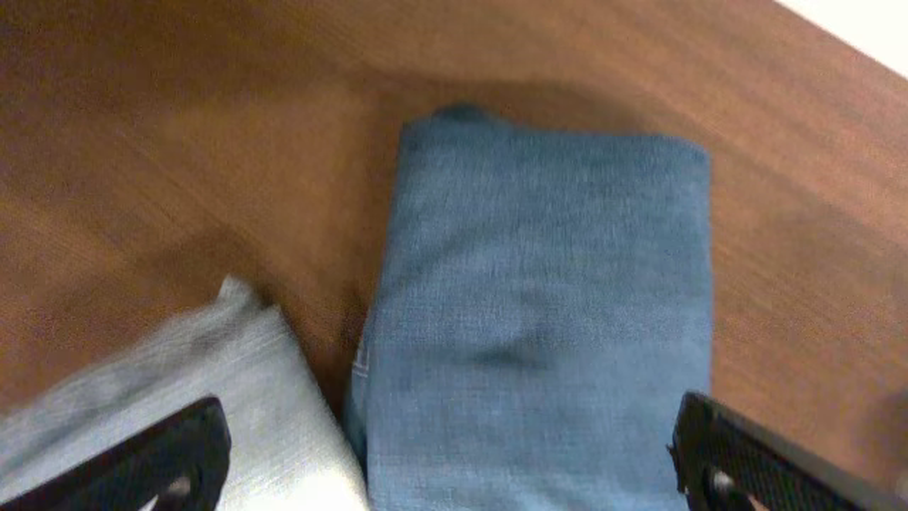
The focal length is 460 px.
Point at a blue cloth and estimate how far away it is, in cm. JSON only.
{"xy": [534, 356], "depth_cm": 21.9}
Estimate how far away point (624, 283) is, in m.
0.24
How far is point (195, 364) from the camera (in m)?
0.20
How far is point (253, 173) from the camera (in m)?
0.28
